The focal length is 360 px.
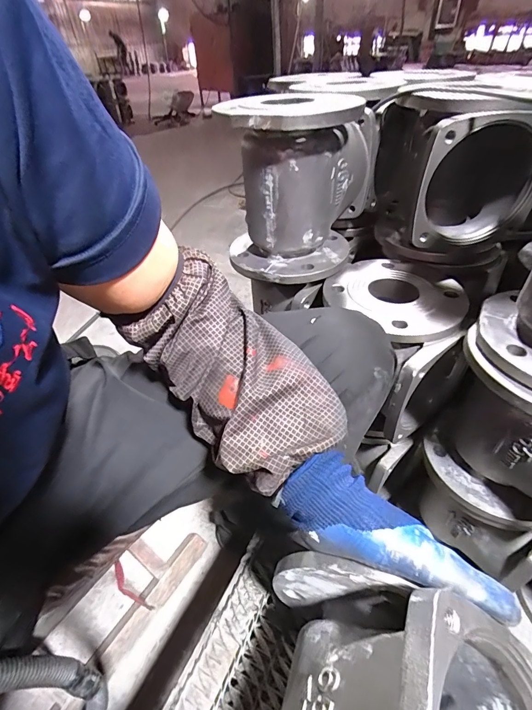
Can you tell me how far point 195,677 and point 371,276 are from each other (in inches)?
19.40

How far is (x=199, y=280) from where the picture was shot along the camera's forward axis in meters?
0.28

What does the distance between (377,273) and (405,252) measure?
0.06 metres

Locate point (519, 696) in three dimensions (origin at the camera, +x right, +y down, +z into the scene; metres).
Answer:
(0.158, 0.212, 0.225)

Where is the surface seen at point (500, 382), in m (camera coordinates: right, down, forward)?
(0.226, 0.026, 0.348)

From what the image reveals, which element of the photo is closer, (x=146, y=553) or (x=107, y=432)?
(x=107, y=432)

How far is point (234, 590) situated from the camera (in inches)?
15.50

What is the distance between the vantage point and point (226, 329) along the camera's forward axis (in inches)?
11.60

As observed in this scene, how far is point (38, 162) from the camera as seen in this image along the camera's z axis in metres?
0.17

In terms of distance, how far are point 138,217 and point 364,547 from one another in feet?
0.82

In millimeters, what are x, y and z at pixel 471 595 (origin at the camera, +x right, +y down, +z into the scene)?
(122, 143, 215)

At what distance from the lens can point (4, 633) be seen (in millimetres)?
291

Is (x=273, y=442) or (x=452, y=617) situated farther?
(x=273, y=442)

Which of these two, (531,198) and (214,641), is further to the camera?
(531,198)

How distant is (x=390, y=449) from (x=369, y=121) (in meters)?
0.46

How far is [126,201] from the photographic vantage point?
210 millimetres

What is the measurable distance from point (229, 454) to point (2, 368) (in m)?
0.15

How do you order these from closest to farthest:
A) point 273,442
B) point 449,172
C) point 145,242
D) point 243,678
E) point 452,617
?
point 452,617, point 145,242, point 273,442, point 243,678, point 449,172

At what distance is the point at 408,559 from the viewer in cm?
22.2

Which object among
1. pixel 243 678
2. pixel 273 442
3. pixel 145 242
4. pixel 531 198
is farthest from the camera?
pixel 531 198

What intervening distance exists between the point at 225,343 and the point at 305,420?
88mm

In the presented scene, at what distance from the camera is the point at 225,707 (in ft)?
1.08

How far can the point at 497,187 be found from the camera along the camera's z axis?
0.49 meters
